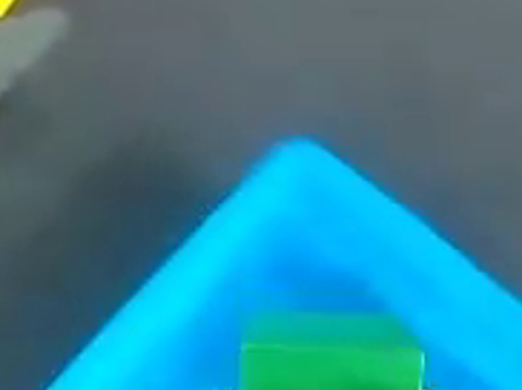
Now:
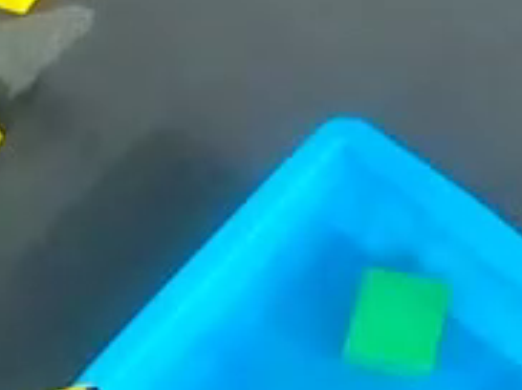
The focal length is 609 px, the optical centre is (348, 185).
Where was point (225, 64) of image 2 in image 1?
[192, 74]
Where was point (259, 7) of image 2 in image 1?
[227, 16]
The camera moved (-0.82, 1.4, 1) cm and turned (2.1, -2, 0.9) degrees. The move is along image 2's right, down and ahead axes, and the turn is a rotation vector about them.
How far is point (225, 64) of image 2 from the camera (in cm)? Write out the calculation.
Same point in image 1: (192, 74)
Lens distortion: too large to triangulate
Depth by eye ≈ 26.9 cm
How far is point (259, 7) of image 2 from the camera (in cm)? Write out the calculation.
Same point in image 1: (227, 16)
Lens distortion: too large to triangulate
Depth by eye ≈ 28.3 cm
